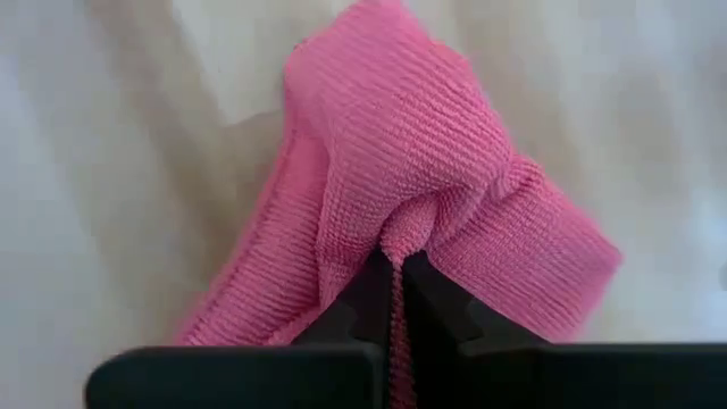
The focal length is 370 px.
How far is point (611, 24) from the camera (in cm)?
14.4
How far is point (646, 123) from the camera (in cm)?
14.9
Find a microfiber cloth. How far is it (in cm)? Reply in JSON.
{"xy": [402, 176], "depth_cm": 9.7}
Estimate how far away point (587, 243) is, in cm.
11.5
